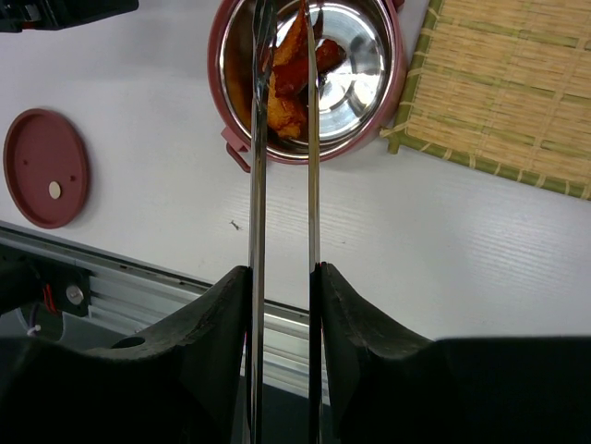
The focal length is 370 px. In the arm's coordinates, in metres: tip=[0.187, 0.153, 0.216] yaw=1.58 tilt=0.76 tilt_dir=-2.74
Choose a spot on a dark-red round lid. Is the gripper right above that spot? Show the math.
Dark-red round lid: at (46, 164)
Where the gripper would land: (367, 207)
Gap right in the image: about -0.395 m
Gap up in the image: about 0.043 m
Image right, in the arm's axes = (cos(yaw), sin(yaw)) = (cos(1.58), sin(1.58)) = (-0.009, 1.000)
Image up, in the arm's axes = (-sin(yaw), cos(yaw)) = (-1.000, -0.009)
Move = gap right * image right + gap up * image up = -0.395 * (-0.009, 1.000) + 0.043 * (-1.000, -0.009) = (-0.039, -0.395) m
Goal = tip + move = (0.187, 0.153) + (-0.039, -0.395) = (0.148, -0.242) m
Length of the move = sqrt((-0.039)^2 + (-0.395)^2) = 0.397 m
Lined up (within 0.02 m)? 0.397 >= 0.02, so no
